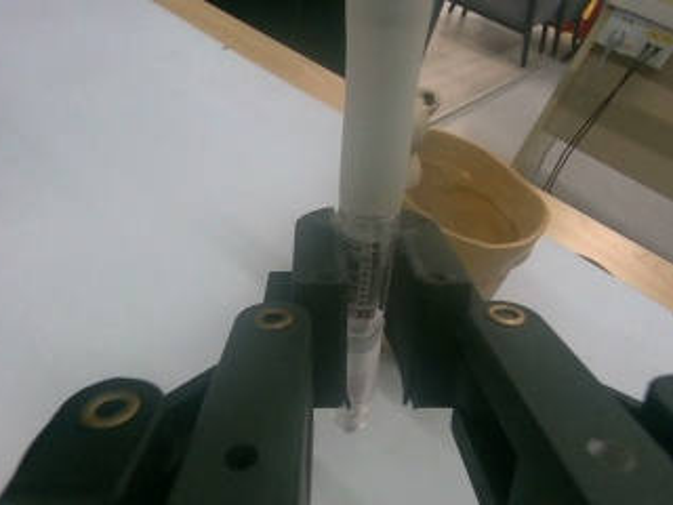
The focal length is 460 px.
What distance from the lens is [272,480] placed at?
0.046 metres

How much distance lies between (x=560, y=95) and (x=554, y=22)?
7.447 ft

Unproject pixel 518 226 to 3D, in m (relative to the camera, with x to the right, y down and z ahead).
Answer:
(0.077, -0.011, 0.195)

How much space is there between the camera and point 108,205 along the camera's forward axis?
235mm

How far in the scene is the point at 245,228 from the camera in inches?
9.73

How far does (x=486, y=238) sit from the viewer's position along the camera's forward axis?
0.210 meters

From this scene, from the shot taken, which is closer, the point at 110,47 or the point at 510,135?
the point at 110,47

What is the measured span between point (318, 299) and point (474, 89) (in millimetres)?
2446

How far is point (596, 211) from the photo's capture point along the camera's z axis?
6.103ft

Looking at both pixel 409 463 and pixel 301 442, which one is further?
pixel 409 463

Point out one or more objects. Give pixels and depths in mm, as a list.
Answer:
- white table [43,190]: 230 mm
- pen [375,158]: 77 mm
- tan cup [484,215]: 210 mm

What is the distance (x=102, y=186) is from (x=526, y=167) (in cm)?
147.8

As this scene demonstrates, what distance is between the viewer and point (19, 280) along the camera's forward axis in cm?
19.0

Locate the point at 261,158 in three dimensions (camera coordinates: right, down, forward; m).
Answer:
(-0.049, -0.061, 0.298)

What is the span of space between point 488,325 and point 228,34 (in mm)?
492

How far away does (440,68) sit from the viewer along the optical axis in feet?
7.854

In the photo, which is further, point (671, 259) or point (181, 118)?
point (671, 259)

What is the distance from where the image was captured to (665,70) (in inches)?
44.82
